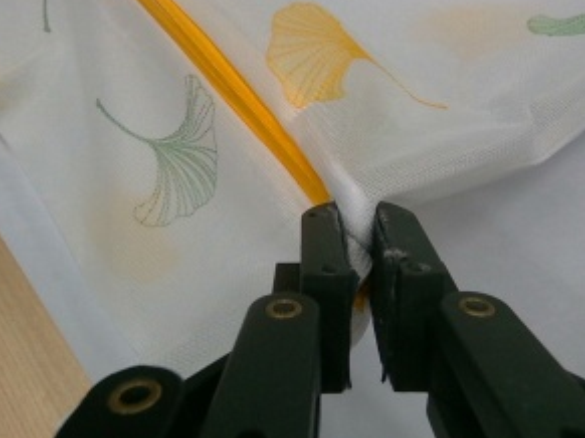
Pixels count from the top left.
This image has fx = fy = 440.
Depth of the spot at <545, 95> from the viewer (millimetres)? Approximately 154 millimetres.
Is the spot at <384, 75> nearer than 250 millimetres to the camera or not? Yep.
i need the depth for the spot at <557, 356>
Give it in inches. Approximately 5.0 inches.
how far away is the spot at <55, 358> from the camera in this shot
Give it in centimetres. Approximately 18.6 centimetres.
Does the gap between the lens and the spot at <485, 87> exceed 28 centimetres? Nope.
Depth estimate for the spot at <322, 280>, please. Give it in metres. Approximately 0.077 metres.
